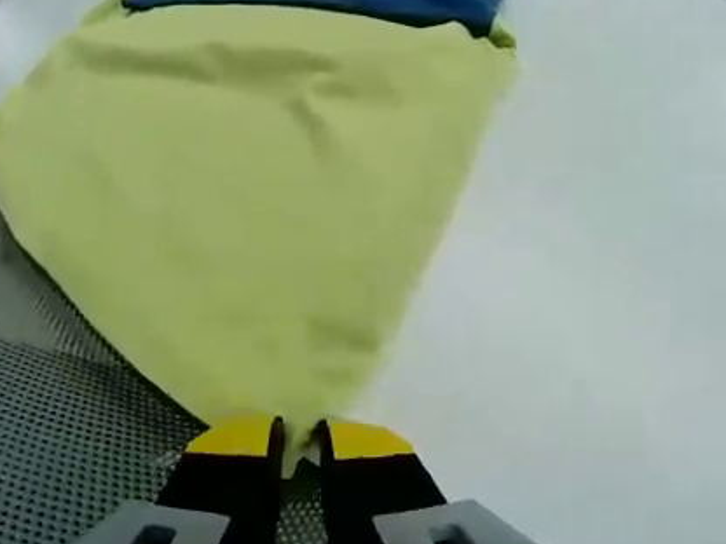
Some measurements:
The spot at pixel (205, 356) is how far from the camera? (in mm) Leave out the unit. 126
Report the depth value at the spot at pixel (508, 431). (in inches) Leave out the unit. 5
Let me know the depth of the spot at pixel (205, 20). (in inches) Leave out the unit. 8
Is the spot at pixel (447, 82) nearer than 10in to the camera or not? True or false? true
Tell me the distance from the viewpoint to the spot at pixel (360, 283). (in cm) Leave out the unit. 14
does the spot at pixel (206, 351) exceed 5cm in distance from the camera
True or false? true
